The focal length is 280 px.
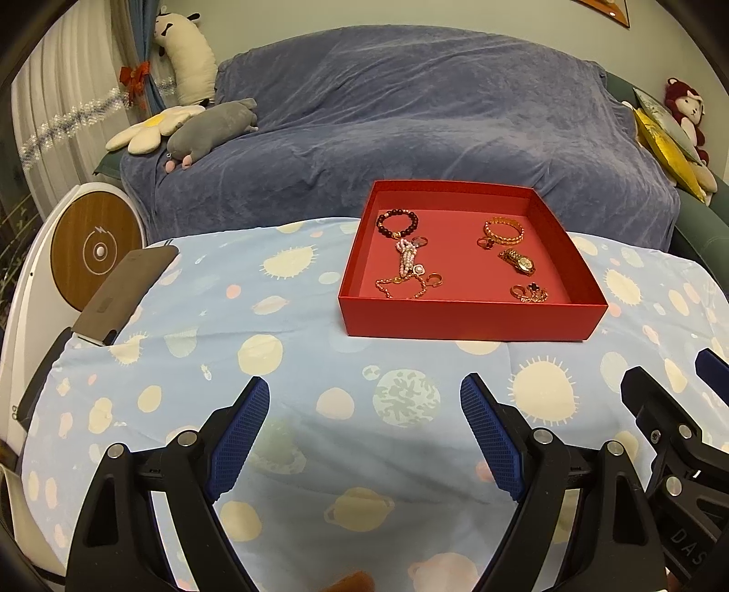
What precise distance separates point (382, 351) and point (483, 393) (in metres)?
0.149

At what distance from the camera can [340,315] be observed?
273 millimetres

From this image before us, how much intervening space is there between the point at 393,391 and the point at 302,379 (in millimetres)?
76

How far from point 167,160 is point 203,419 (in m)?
1.138

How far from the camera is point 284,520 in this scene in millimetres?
147

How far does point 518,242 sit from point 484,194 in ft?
0.299

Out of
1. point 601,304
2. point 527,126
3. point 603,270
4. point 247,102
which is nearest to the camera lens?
point 601,304

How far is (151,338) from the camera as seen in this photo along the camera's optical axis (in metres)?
0.265

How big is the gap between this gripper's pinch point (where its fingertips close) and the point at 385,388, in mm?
92

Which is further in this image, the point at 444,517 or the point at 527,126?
the point at 527,126

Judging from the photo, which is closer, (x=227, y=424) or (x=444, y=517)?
(x=227, y=424)

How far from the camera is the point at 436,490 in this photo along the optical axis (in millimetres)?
157

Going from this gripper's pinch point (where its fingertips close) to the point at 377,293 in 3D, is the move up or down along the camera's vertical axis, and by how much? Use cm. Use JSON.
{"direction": "up", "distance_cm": 4.8}

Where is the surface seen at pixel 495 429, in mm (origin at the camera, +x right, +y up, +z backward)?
(42, -40, -78)

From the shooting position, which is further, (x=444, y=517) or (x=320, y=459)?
(x=320, y=459)

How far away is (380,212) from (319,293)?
17.8 centimetres

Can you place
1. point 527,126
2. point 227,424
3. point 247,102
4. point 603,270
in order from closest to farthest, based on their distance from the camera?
point 227,424, point 603,270, point 527,126, point 247,102

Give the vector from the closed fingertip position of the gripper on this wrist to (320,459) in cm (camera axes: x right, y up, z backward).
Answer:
(-3.2, -7.5, -4.8)

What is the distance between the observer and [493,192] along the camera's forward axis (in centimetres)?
35.6

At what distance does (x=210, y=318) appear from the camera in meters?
0.282

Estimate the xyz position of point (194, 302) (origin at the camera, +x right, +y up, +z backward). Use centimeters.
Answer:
(-21.3, 0.5, -30.4)

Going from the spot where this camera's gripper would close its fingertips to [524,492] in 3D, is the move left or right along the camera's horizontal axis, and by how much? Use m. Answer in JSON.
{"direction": "right", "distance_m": 0.043}

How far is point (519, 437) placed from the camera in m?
0.071

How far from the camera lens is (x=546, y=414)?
0.591 ft

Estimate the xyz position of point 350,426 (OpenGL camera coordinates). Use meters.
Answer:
(-0.012, -0.089, -0.196)

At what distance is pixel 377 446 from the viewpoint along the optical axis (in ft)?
0.602

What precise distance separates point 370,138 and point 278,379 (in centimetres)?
74.2
